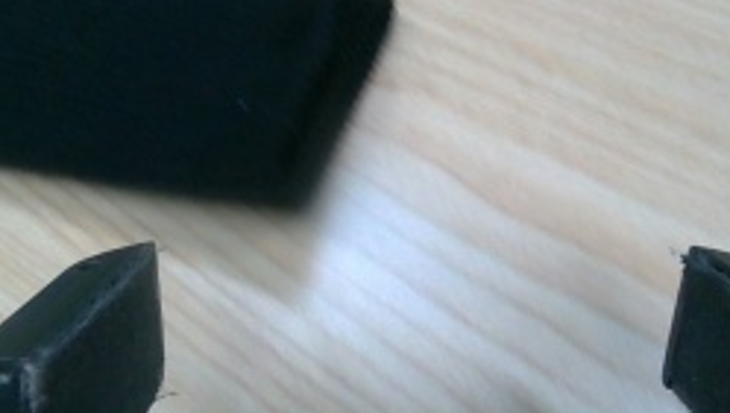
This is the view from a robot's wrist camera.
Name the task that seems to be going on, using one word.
Unclear
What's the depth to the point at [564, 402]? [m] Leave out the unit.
0.123
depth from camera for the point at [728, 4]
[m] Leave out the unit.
0.184
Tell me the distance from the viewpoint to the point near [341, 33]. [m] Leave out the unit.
0.167
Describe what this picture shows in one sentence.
Two dark gripper fingers are held open over a light wood-grain surface, with a blurry black object with straight edges at the upper left.
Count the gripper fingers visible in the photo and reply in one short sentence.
There are two gripper fingers visible.
